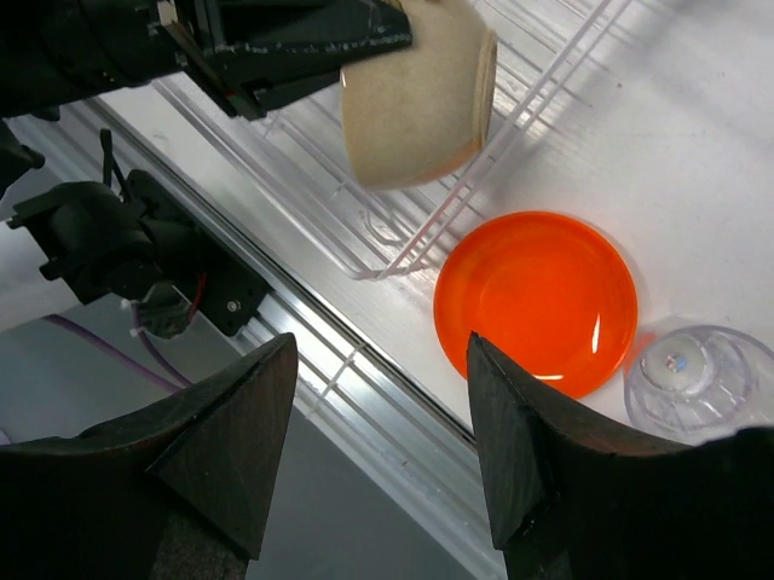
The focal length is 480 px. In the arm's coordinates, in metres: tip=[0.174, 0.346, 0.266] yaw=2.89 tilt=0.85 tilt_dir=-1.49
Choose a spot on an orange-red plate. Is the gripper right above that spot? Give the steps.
Orange-red plate: pixel (536, 283)
Spot straight below the gripper: (500, 286)
Error right in the image ≈ 0.028 m
Error up in the image ≈ 0.003 m
Image right, in the arm's axes = (cos(yaw), sin(yaw)) = (cos(2.89), sin(2.89)) = (-0.969, 0.249)
Image up, in the arm's axes = (-sin(yaw), cos(yaw)) = (-0.249, -0.969)
Move = error right * image right + error up * image up = 0.028 * (-0.969, 0.249) + 0.003 * (-0.249, -0.969) = (-0.028, 0.004) m
Goal = tip + move = (0.174, 0.346) + (-0.028, 0.004) = (0.146, 0.350) m
Length of the move = sqrt((-0.028)^2 + 0.004^2) = 0.028 m
Lined up (within 0.02 m)? 0.028 >= 0.02, so no
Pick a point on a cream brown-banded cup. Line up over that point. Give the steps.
Cream brown-banded cup: pixel (417, 102)
Spot straight below the gripper: (500, 286)
Error right in the image ≈ -0.013 m
Error up in the image ≈ 0.098 m
Image right, in the arm's axes = (cos(yaw), sin(yaw)) = (cos(2.89), sin(2.89)) = (-0.969, 0.249)
Image up, in the arm's axes = (-sin(yaw), cos(yaw)) = (-0.249, -0.969)
Move = error right * image right + error up * image up = -0.013 * (-0.969, 0.249) + 0.098 * (-0.249, -0.969) = (-0.012, -0.098) m
Goal = tip + move = (0.174, 0.346) + (-0.012, -0.098) = (0.162, 0.248) m
Length of the move = sqrt((-0.012)^2 + (-0.098)^2) = 0.099 m
Lined up already (within 0.02 m)? 0.099 >= 0.02, so no
